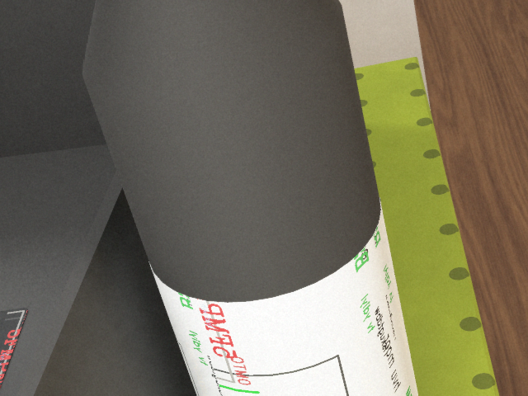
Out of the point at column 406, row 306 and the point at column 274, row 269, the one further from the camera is the point at column 406, row 306.
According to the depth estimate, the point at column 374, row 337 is 37.6 cm from the camera.
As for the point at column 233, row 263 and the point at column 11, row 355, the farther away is the point at column 11, row 355.
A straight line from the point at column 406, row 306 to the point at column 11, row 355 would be 22.9 cm long.
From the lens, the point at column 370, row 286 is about 36.7 cm away.
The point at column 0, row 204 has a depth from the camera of 74.9 cm.
